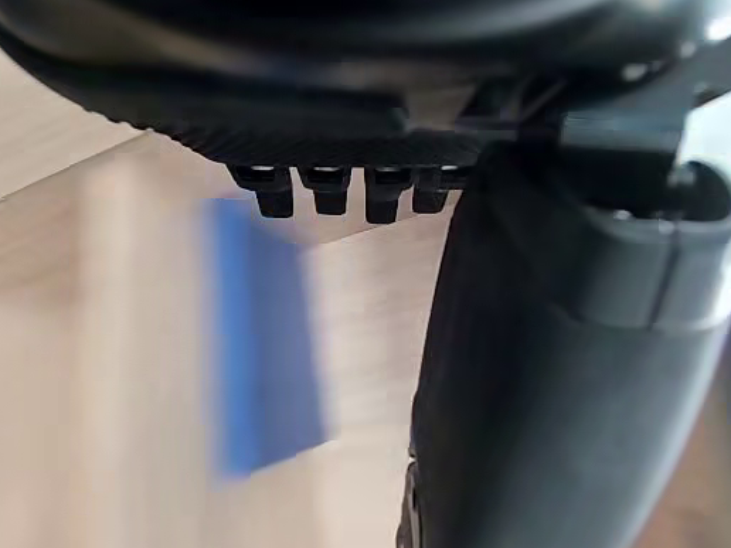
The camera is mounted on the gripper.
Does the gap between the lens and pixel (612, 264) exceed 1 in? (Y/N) Y
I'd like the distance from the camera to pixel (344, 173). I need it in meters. 0.123 m
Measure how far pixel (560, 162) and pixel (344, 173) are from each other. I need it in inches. 3.2 in
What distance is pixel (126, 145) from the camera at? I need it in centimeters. 32.9 cm
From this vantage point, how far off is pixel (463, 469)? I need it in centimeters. 6.0 cm
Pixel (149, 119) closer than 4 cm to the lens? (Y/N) N
